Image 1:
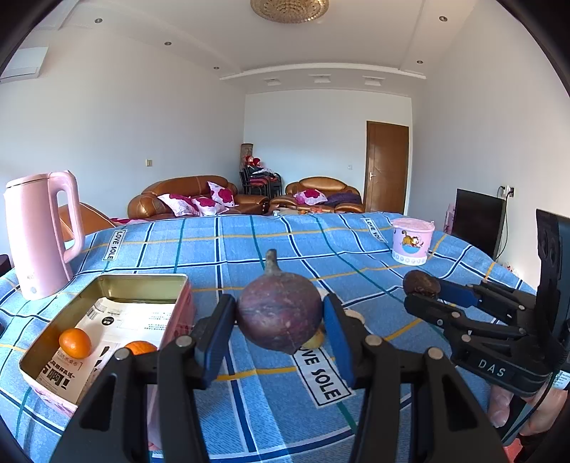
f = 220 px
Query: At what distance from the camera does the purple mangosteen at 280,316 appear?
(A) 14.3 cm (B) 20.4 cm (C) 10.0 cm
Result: (C) 10.0 cm
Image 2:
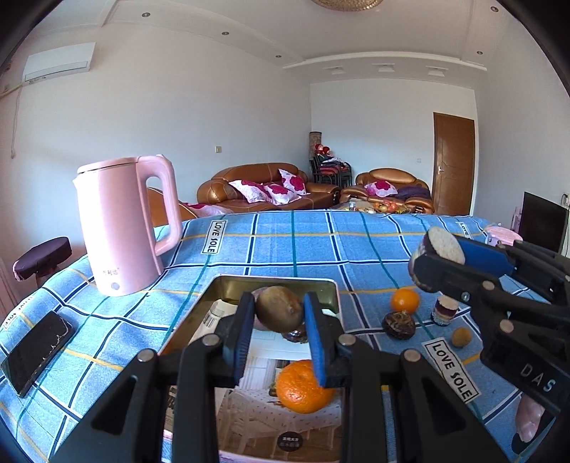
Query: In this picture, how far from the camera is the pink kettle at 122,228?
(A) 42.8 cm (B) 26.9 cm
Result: (B) 26.9 cm
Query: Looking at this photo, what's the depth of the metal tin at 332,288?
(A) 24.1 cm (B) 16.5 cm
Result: (A) 24.1 cm
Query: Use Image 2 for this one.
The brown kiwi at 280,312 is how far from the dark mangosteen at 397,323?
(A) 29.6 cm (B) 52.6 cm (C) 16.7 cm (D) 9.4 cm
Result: (C) 16.7 cm
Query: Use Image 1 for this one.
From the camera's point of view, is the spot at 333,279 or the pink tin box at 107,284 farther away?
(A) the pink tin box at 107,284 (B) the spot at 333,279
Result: (B) the spot at 333,279
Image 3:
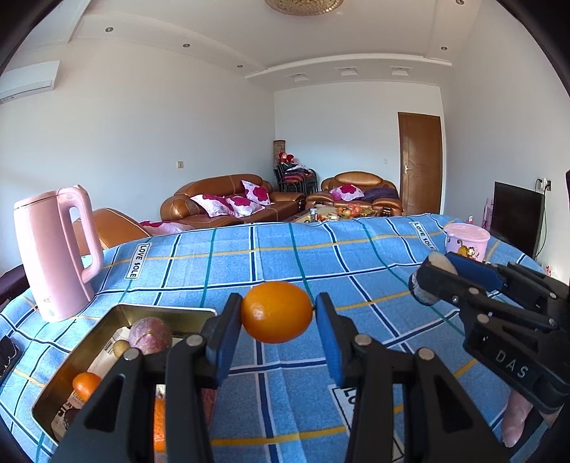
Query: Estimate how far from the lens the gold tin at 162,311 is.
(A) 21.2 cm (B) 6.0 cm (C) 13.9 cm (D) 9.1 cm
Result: (A) 21.2 cm
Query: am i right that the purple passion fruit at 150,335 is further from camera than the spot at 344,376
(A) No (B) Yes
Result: (B) Yes
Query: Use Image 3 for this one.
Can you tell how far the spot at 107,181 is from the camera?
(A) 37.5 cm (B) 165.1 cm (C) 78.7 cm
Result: (B) 165.1 cm
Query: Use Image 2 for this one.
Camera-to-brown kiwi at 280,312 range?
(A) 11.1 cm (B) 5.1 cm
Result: (A) 11.1 cm
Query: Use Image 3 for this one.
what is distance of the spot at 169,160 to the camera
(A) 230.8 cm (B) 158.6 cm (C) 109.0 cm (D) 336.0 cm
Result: (A) 230.8 cm
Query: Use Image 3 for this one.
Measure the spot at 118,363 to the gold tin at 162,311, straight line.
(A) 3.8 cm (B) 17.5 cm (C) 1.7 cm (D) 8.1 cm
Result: (B) 17.5 cm
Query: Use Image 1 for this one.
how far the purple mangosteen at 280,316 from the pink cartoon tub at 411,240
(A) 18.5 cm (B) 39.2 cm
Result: (B) 39.2 cm
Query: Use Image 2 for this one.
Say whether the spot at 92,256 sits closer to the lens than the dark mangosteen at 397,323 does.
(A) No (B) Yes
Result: (A) No
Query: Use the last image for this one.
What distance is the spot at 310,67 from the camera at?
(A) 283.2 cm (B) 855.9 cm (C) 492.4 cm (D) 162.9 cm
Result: (A) 283.2 cm
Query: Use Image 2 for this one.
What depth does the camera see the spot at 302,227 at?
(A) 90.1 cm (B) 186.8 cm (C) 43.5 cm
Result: (C) 43.5 cm
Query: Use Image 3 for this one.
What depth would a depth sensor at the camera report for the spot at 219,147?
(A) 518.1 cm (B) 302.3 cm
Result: (B) 302.3 cm
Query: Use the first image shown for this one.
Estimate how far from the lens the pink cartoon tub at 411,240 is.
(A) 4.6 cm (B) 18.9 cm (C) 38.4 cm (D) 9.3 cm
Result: (C) 38.4 cm
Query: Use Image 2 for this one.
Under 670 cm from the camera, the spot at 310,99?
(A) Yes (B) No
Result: (A) Yes
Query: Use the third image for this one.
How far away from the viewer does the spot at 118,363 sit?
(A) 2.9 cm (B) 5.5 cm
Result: (B) 5.5 cm
